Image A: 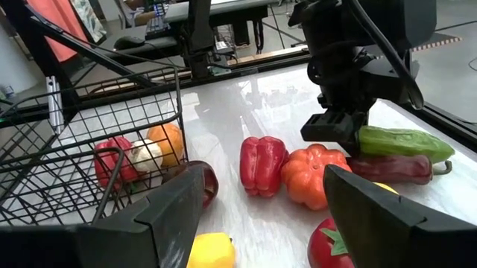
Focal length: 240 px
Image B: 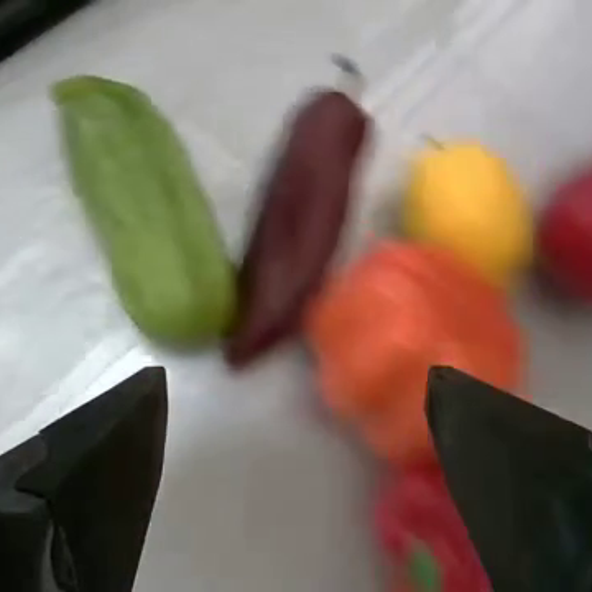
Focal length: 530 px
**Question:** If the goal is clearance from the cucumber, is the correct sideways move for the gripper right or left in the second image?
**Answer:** Right

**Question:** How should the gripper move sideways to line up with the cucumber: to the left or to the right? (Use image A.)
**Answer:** Right

